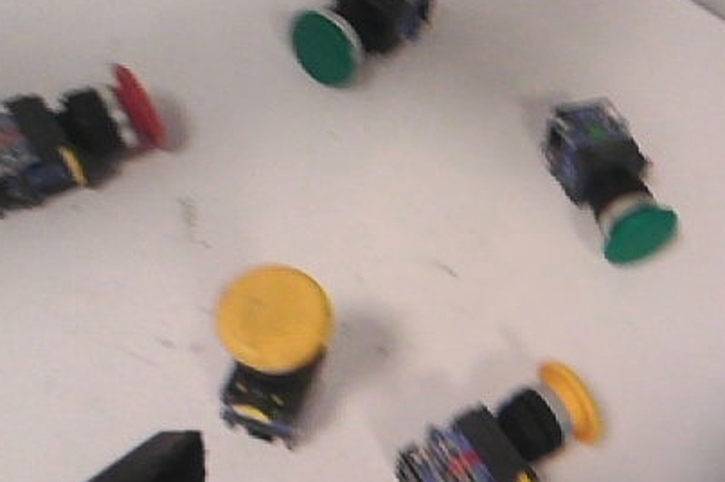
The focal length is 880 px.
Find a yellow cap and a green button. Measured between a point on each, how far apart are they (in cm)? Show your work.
Yellow cap: at (274, 313), depth ≈ 29.6 cm
Green button: at (326, 45), depth ≈ 43.7 cm
Gap in the image plane ≈ 12.8 cm
Depth gap = 43.7 - 29.6 = 14.1 cm
Straight-line distance = √(gap in the image plane² + depth gap²) = √(12.8² + 14.1²) = 19.0 cm
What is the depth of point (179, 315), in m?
0.375
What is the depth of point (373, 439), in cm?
36.3
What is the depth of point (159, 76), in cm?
43.6
